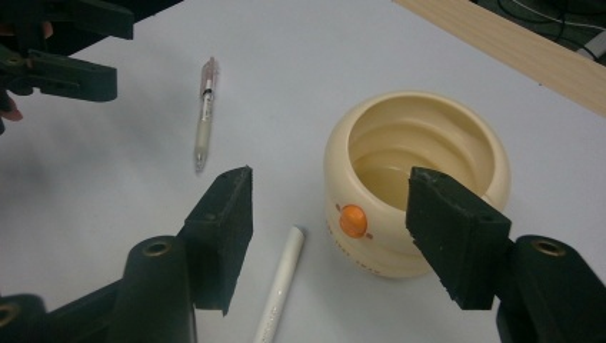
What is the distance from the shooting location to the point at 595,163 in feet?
0.856

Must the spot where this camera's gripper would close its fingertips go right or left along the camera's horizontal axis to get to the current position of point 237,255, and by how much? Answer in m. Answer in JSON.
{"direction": "left", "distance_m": 0.026}

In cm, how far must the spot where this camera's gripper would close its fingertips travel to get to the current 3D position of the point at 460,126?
12.2

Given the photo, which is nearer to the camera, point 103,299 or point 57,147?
point 103,299

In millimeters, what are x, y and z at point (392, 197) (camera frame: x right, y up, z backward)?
(64, -19, -220)

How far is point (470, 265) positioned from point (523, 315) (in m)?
0.013

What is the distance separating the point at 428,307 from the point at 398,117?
134mm

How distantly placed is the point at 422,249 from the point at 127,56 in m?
0.409

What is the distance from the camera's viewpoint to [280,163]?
0.285 meters

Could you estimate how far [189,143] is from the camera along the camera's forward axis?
0.304m

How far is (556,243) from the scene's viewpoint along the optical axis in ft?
0.223

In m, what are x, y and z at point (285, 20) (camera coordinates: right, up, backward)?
(-0.021, 0.191, -0.390)

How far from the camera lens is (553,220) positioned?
0.240 meters

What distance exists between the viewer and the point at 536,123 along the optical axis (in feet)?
0.936

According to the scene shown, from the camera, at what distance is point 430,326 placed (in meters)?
0.211

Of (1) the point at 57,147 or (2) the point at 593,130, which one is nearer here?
(2) the point at 593,130

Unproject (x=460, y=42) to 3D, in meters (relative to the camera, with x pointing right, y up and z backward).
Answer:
(0.180, 0.146, -0.347)

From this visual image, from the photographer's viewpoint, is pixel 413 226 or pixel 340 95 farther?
pixel 340 95

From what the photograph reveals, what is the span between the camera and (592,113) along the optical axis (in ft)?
0.939

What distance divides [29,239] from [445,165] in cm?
34.3

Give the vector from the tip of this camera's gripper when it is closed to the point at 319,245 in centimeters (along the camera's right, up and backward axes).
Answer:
(0.5, -5.0, -13.2)

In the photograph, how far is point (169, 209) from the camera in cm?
27.0

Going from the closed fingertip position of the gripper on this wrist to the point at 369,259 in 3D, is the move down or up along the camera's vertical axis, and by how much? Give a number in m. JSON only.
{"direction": "down", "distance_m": 0.049}

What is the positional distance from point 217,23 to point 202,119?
0.531 feet

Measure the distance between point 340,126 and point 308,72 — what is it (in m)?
0.178

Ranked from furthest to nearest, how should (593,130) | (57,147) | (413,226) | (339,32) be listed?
(339,32) > (57,147) > (593,130) > (413,226)

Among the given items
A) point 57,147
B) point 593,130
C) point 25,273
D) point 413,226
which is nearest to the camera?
point 413,226
